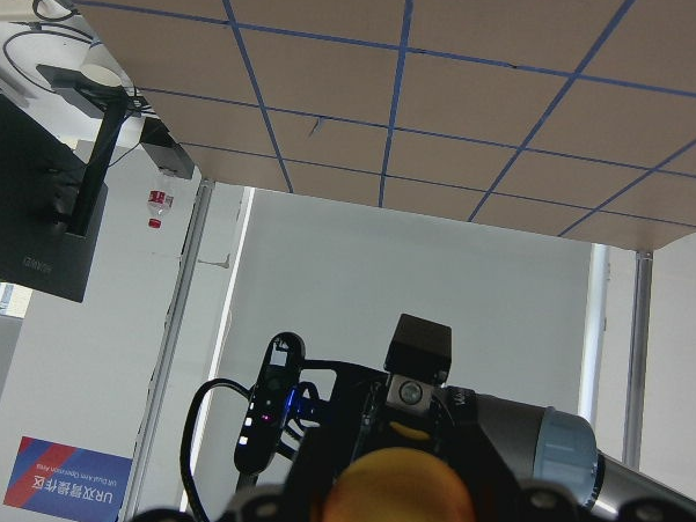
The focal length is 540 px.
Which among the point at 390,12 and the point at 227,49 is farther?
the point at 227,49

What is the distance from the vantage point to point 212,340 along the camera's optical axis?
249.5 cm

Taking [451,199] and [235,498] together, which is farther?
[451,199]

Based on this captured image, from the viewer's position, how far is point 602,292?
245.0cm

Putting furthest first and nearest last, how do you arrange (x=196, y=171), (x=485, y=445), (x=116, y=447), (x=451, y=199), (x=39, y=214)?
1. (x=116, y=447)
2. (x=196, y=171)
3. (x=451, y=199)
4. (x=39, y=214)
5. (x=485, y=445)

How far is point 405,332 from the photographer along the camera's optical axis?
26.8cm

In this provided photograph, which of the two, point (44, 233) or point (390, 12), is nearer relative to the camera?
point (390, 12)

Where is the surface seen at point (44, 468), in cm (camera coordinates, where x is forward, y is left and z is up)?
(234.4, 132.1, -90.3)

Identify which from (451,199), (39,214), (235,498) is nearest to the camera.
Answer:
(235,498)

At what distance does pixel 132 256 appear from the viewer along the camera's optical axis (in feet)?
8.281

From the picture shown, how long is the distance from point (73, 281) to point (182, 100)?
551 mm

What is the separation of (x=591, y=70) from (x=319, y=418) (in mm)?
628

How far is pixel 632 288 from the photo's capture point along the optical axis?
1420mm

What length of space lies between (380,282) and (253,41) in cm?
178.7

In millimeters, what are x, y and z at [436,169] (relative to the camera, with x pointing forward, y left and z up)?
(1140, -186, 194)

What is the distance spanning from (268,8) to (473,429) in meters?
0.696

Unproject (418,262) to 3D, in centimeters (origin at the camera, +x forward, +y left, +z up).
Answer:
(251.2, -33.0, -0.5)

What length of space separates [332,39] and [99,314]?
2129 mm

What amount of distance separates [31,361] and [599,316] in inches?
101.45

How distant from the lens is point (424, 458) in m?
0.137

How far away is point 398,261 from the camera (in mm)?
2517

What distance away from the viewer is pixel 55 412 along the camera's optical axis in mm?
2397

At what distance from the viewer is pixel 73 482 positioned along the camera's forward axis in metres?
2.333
